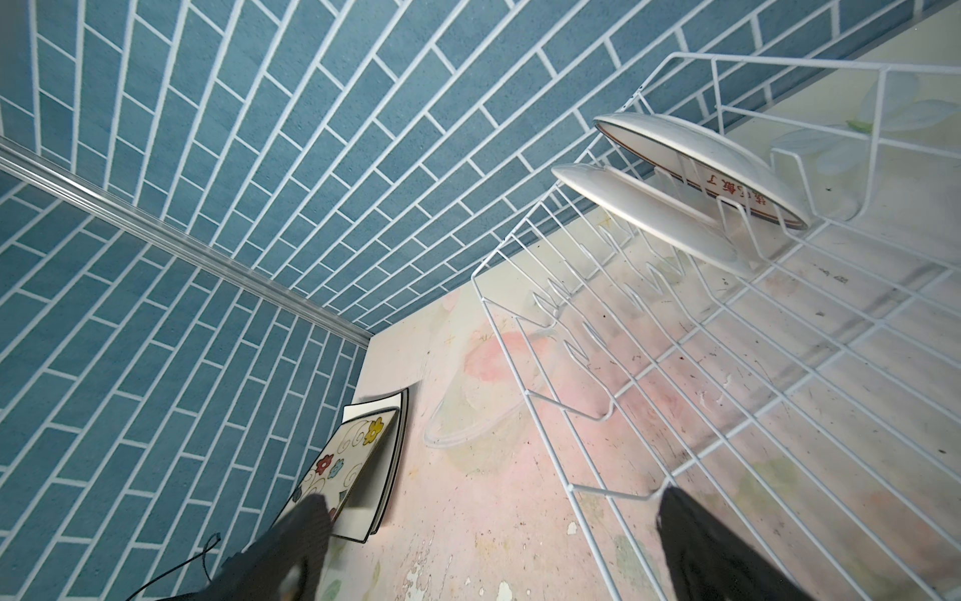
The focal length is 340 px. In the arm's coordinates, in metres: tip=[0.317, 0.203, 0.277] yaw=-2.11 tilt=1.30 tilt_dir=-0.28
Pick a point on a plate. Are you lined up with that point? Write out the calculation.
Plate: at (655, 216)
Where the gripper would land if lowered straight down: (736, 584)
Offset right in the picture ≈ 0.069 m (measured parallel to the ground, though from here the point appears left of the landing spot)
Offset up in the picture ≈ 0.194 m
Picture right, in the arm's axes = (cos(yaw), sin(yaw)) = (cos(-2.11), sin(-2.11)) = (-0.513, -0.858)
Picture up, in the arm's axes = (-sin(yaw), cos(yaw)) = (0.858, -0.513)
Move = offset right × picture right + offset up × picture up = 0.069 × (-0.513, -0.858) + 0.194 × (0.858, -0.513) = (0.131, -0.159) m
New position = tip + move = (0.317, 0.203) + (0.131, -0.159) = (0.448, 0.044) m
Distance to move = √(0.131² + (-0.159)²) = 0.206 m
Lined up (within 0.02 m)? 0.206 ≥ 0.02, so no
